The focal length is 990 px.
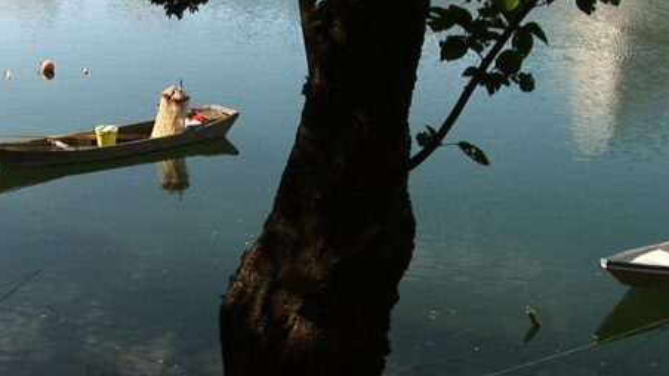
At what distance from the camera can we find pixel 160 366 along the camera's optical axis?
342 inches

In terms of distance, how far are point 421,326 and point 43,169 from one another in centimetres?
745

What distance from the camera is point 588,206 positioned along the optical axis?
514 inches

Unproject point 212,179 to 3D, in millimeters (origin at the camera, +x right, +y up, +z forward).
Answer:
(-1776, 122, 14592)

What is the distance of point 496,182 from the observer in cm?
1374

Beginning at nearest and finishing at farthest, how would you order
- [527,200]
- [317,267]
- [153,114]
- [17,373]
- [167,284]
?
[317,267] → [17,373] → [167,284] → [527,200] → [153,114]

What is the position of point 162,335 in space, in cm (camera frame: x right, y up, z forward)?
(-160, -137, 936)

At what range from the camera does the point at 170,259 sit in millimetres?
11272

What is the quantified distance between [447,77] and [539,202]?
5657 mm

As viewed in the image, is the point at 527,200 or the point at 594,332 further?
the point at 527,200

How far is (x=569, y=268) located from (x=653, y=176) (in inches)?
142

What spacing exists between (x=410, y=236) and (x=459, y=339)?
6.74 m

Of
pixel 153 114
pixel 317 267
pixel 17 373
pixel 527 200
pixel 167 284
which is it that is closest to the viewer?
pixel 317 267

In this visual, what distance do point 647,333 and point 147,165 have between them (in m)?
8.33

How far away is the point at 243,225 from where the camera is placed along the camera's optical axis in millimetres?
12369

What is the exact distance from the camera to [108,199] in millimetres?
13725

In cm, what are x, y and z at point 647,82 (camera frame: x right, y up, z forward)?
(594, 201, 1843)

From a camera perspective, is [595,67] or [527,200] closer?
[527,200]

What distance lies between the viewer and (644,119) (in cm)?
1652

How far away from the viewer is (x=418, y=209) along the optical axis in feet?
41.6

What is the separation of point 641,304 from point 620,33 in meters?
13.0

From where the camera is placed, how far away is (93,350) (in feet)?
29.7

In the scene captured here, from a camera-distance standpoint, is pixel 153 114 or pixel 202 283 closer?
pixel 202 283
